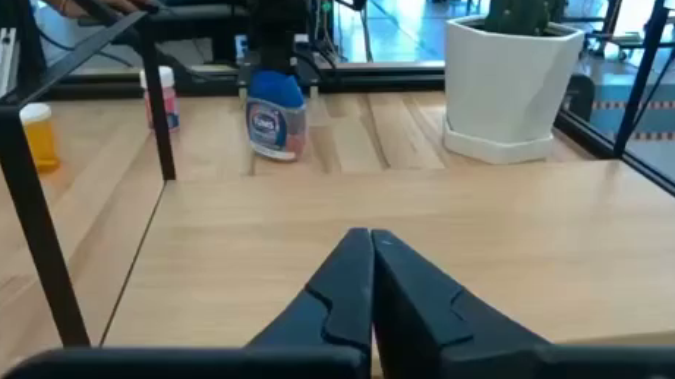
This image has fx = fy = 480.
side-to-side offset of the blue-lidded bottle from fingertips
I need it in meters.
=> left 0.066 m
How far should I advance the hand so its fingertips are level with the blue-lidded bottle (meters)?
=> 0.391 m
